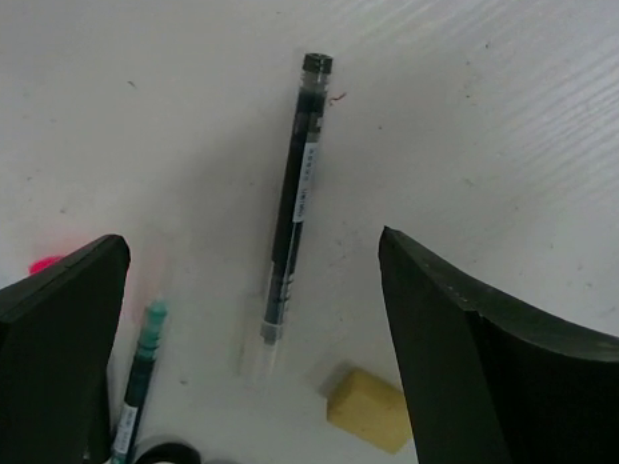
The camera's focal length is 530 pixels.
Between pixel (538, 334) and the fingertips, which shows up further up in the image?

the fingertips

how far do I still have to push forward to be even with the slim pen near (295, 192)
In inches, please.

about 1.3 in

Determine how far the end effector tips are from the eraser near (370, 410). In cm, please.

about 10.9 cm

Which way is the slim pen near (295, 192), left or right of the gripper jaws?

right

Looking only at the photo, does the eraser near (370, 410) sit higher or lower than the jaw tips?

lower

